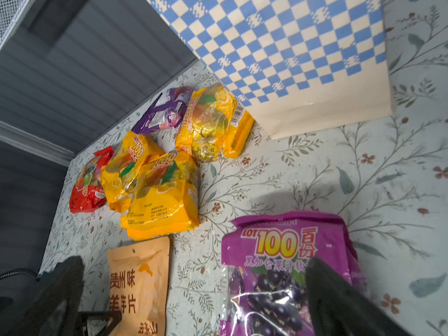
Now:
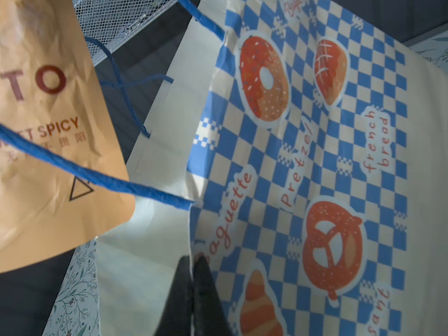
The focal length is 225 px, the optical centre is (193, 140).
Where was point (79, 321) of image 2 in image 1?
hidden
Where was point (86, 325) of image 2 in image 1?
hidden
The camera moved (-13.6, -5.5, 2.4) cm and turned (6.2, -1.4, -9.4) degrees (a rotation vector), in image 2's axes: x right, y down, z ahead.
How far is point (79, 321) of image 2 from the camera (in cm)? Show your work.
Same point in image 1: hidden, so can't triangulate
Depth: about 56.2 cm
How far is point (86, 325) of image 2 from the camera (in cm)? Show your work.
Same point in image 1: hidden, so can't triangulate
Depth: about 54.4 cm
